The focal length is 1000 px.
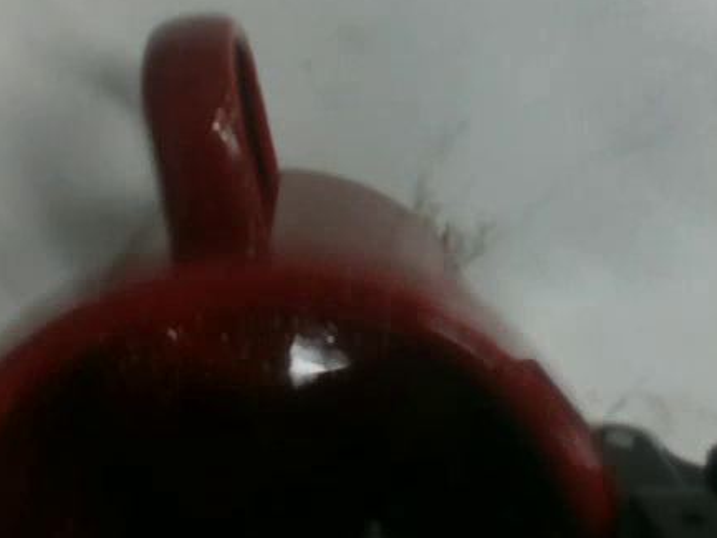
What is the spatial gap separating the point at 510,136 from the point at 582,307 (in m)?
0.039

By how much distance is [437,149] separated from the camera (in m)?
0.205

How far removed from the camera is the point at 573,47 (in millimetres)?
202

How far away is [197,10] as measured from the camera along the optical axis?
0.201m

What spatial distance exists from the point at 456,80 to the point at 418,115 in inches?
0.41

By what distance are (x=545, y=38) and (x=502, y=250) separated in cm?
4.4

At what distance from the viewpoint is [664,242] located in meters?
0.209

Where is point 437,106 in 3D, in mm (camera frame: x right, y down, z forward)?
(16, -33, 204)

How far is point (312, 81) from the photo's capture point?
0.203 meters

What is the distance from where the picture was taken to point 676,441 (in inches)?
8.50

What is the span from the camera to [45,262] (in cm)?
21.0

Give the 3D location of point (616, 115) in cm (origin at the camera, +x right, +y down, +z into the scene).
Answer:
(5.3, -3.1, 20.4)

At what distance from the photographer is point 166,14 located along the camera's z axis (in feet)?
0.660

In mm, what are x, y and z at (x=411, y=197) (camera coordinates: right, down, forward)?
(11, -15, 206)

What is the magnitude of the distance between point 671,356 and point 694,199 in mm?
33

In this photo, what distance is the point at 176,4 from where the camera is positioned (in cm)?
20.1

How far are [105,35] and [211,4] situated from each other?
2.3 cm

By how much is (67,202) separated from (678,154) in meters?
0.126
